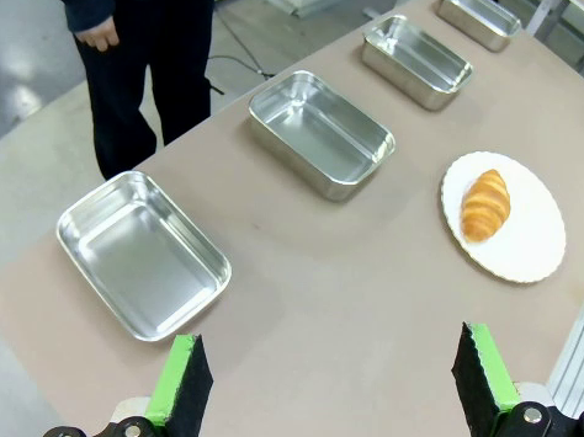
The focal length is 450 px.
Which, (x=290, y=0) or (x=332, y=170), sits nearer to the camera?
(x=332, y=170)

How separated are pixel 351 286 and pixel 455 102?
0.413 m

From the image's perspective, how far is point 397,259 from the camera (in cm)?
55.9

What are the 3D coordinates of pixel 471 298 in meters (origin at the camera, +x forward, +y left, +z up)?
(0.550, -0.236, -0.105)

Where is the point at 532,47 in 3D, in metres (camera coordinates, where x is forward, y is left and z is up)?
(0.909, -0.575, 0.413)

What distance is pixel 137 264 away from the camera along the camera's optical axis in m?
0.492

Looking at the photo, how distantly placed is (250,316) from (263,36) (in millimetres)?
1885

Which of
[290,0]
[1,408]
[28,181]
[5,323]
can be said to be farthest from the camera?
[290,0]

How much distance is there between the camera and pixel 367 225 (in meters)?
0.575

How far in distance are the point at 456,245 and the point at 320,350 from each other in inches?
9.71

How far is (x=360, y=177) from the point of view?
0.545 meters

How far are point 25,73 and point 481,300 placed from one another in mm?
2061

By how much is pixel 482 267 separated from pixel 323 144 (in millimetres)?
281

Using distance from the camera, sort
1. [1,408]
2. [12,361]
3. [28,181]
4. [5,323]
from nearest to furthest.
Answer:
[5,323] → [1,408] → [12,361] → [28,181]

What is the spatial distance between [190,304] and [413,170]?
0.370 meters

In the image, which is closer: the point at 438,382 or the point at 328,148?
the point at 438,382

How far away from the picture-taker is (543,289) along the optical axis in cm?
57.8

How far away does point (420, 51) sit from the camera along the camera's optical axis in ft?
2.477

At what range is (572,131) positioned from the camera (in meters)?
0.777

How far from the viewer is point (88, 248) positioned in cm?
48.9

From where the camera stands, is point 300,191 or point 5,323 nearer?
point 5,323

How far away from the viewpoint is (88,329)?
0.448 meters

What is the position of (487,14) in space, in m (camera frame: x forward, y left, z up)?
(0.862, -0.435, 0.459)
